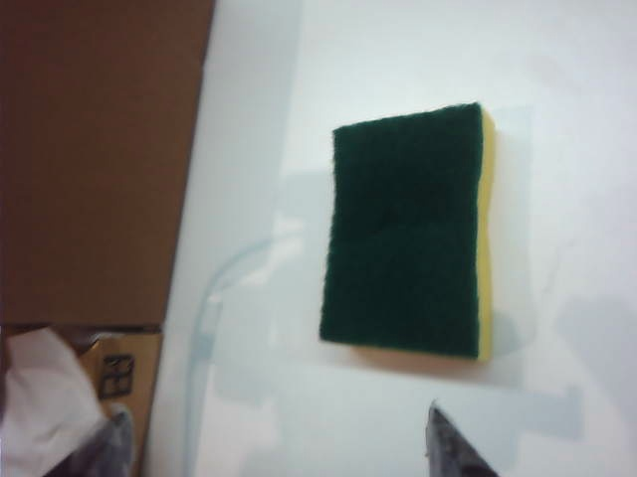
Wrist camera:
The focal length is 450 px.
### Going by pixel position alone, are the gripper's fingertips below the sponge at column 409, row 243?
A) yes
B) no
A) yes

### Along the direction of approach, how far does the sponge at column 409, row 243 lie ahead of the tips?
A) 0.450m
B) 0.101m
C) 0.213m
B) 0.101m

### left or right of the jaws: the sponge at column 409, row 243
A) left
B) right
B) right

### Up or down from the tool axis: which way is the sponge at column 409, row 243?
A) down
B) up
A) down

